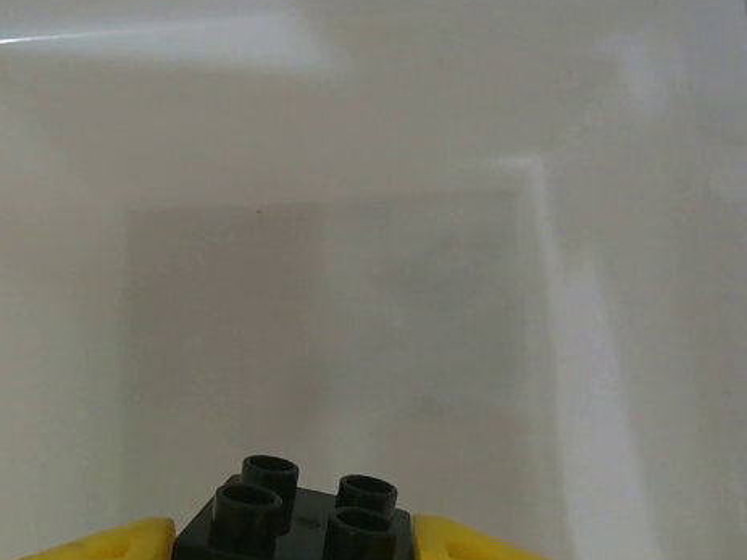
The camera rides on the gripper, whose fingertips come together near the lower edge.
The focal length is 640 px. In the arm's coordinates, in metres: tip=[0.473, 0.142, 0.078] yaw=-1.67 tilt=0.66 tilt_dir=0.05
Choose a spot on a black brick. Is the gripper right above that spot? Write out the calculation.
Black brick: at (299, 538)
Spot straight below the gripper: (286, 553)
Offset right in the image: about 0.003 m
Offset up in the image: about 0.003 m
Image right, in the arm's axes = (cos(yaw), sin(yaw)) = (cos(-1.67), sin(-1.67)) = (-0.099, -0.995)
Image up, in the arm's axes = (-sin(yaw), cos(yaw)) = (0.995, -0.099)
Move = offset right * image right + offset up * image up = 0.003 * (-0.099, -0.995) + 0.003 * (0.995, -0.099) = (0.003, -0.003) m
Target = tip + move = (0.473, 0.142) + (0.003, -0.003) = (0.476, 0.139) m
Distance to move = sqrt(0.003^2 + (-0.003)^2) = 0.004 m
Lined up (within 0.02 m)? 0.004 < 0.02, so yes
